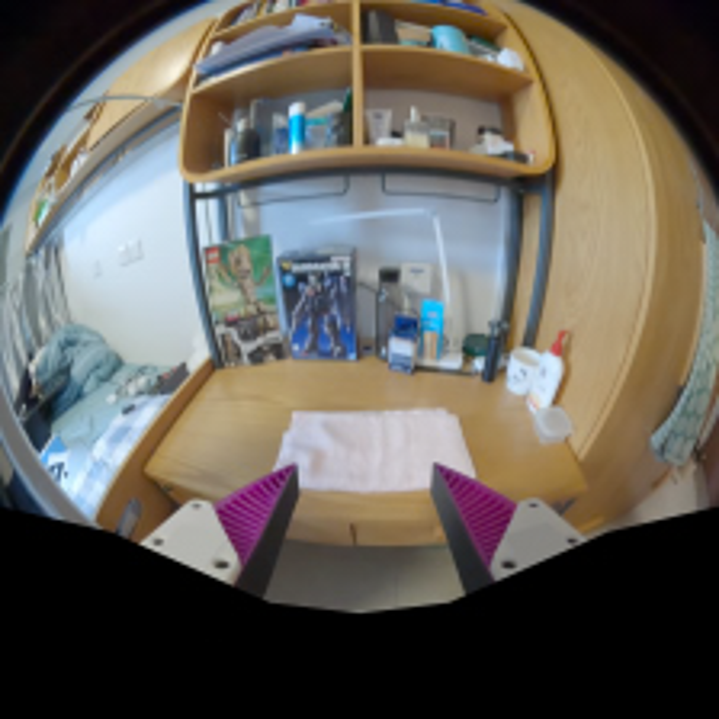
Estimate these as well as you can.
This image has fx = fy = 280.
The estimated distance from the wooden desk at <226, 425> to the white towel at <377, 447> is 343 millimeters.
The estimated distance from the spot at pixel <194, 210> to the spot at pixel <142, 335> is 814 millimeters.
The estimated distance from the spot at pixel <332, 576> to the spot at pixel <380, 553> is 220 millimeters.
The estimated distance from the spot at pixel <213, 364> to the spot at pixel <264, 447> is 397 millimeters.
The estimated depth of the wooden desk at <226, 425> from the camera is 576 millimeters.
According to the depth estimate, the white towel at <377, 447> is 509 millimeters from the camera.
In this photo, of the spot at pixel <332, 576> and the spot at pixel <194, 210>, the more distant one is the spot at pixel <332, 576>.
